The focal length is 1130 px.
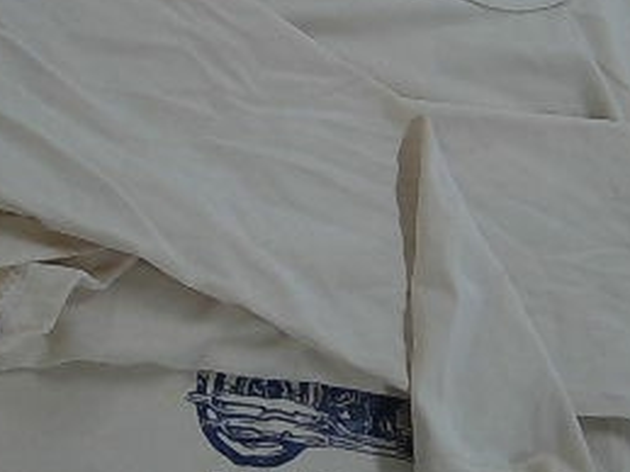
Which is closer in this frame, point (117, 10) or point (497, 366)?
point (117, 10)

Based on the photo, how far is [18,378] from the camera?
14.03 inches

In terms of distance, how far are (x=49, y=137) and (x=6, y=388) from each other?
85 mm

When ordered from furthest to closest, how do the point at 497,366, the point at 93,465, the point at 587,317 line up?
the point at 587,317
the point at 497,366
the point at 93,465

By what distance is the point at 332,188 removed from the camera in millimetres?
435

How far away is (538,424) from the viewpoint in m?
0.453

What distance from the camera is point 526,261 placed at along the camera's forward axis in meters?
0.481

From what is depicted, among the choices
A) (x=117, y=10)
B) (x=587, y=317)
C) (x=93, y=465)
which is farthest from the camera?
(x=587, y=317)

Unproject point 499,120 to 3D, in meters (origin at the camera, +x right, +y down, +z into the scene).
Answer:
(0.080, -0.050, 0.490)

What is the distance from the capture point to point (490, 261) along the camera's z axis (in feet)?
1.520

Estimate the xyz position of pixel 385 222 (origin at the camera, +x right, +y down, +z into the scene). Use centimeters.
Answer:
(2.8, -0.5, 44.5)

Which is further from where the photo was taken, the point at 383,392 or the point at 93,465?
the point at 383,392

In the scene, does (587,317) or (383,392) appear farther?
(587,317)

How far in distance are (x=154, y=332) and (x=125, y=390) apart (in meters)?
0.022

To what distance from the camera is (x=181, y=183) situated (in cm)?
40.0

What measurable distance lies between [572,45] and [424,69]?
0.091 metres

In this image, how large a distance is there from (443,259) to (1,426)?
0.187m

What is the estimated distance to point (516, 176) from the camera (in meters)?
0.488

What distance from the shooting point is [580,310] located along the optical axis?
1.600 feet

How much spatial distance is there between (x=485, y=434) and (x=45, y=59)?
21.4 cm

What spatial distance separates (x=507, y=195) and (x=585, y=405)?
9.4 centimetres

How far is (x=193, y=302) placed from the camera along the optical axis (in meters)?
0.390

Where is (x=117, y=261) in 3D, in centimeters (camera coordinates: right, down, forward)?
(-6.6, 0.9, 37.6)
